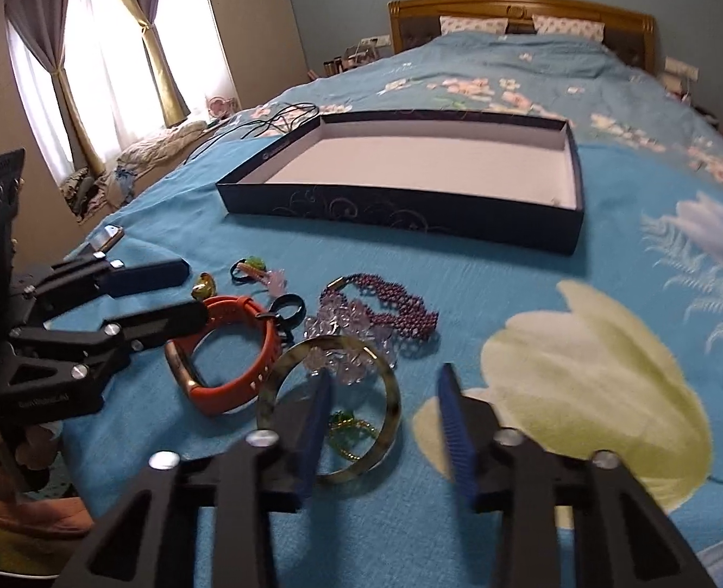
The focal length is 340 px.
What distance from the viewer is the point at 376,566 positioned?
0.088 meters

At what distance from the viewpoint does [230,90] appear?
2.075 meters

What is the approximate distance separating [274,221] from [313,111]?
876 mm

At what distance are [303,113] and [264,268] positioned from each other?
91.7 cm

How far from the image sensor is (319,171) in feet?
1.046

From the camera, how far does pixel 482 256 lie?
0.186m

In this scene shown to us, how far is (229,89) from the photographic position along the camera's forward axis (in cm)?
207.2

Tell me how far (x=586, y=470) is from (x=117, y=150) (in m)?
2.739

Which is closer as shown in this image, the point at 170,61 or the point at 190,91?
the point at 170,61

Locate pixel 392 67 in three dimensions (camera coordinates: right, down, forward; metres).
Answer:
(0.122, -1.016, 1.242)

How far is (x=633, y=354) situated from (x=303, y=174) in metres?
0.315

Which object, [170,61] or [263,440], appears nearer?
[263,440]

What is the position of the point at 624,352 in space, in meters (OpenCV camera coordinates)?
(0.123, 0.028, 0.119)

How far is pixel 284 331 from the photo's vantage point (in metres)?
0.171

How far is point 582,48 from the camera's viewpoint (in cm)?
108.9

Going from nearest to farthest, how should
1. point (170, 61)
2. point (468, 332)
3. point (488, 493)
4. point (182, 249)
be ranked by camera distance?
point (488, 493)
point (468, 332)
point (182, 249)
point (170, 61)

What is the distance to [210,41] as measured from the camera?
1775 mm

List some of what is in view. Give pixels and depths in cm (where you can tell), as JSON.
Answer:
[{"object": "phone", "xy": [107, 236], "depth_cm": 34.4}, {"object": "dark blue shallow box", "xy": [409, 214], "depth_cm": 20.9}, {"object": "green-topped ring", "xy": [254, 263]}, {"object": "clear crystal bracelet", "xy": [344, 323]}, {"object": "purple bead bracelet", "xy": [387, 299]}, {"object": "black cable", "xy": [273, 125]}]
